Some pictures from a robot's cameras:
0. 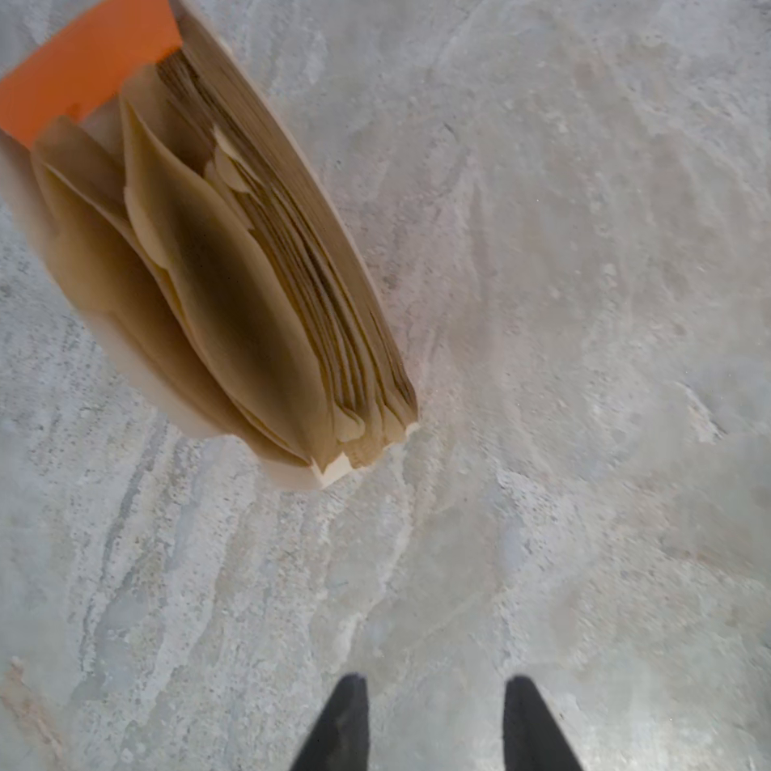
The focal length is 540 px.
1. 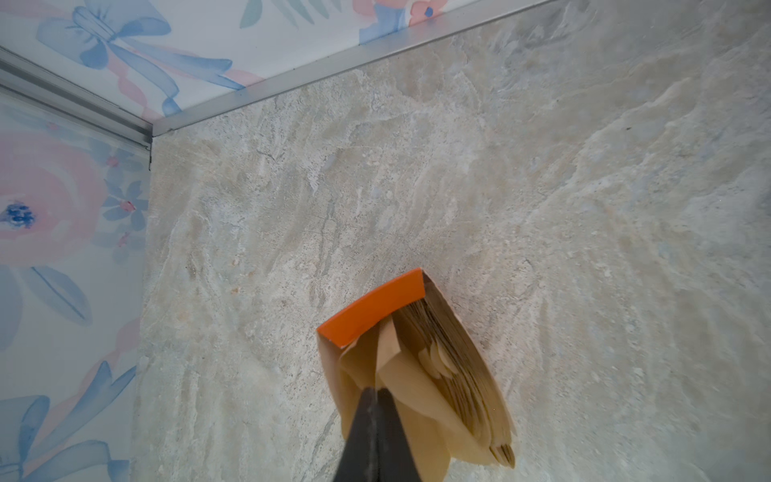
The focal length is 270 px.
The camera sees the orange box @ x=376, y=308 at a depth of 0.117 m.
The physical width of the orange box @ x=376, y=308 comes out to 0.013 m.
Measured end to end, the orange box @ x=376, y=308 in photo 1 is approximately 0.049 m.
